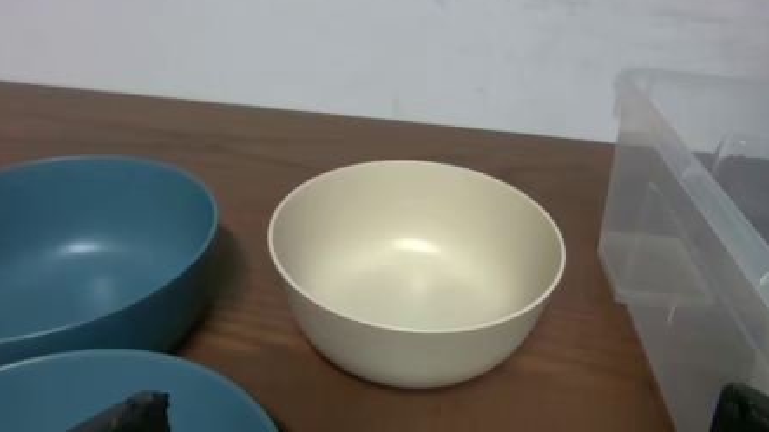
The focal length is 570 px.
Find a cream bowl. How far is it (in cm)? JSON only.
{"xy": [417, 250], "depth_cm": 39.9}
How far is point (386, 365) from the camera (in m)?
0.276
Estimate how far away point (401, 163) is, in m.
0.388
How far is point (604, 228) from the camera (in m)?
0.416
